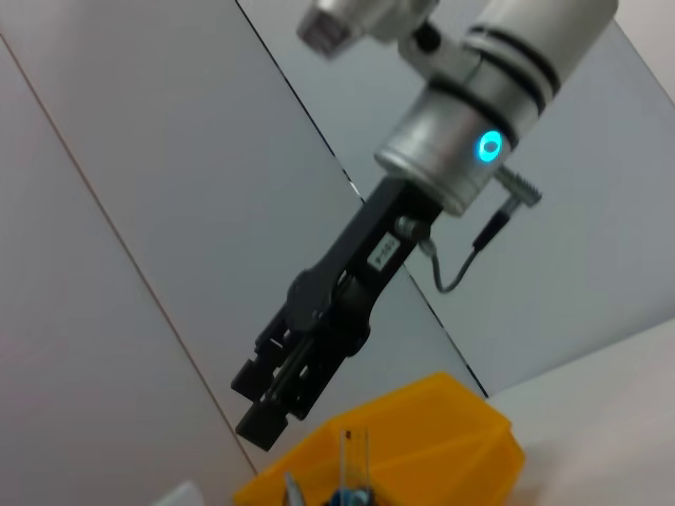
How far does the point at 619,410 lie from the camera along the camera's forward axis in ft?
1.967

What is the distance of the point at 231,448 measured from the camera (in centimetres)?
63.0

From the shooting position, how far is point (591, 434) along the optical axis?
23.10 inches

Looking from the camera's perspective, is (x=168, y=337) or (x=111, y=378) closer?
(x=111, y=378)

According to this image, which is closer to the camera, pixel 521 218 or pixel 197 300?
pixel 197 300

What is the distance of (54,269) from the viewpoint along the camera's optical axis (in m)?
0.600

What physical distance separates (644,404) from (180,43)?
0.703m

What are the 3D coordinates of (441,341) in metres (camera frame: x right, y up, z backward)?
(0.162, -0.124, -0.936)

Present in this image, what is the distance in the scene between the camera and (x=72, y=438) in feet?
1.767

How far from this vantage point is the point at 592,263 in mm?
817

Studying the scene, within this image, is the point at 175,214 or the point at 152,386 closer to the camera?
the point at 152,386

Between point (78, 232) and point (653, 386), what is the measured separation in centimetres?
56.8

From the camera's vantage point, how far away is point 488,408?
0.540 meters

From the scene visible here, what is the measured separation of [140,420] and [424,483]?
0.270 metres

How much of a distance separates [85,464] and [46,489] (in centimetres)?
3.6

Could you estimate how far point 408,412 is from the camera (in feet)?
1.965

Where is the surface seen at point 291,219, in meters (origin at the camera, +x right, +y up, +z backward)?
(-0.051, 0.048, -0.848)
